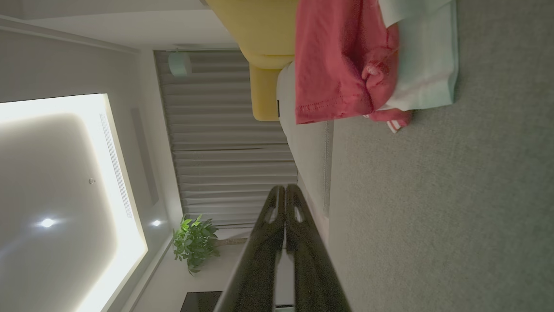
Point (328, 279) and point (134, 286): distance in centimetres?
390 cm
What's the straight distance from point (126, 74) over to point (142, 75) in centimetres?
29 cm
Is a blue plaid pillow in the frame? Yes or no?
no
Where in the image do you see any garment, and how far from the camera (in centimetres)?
(345, 58), 18 cm
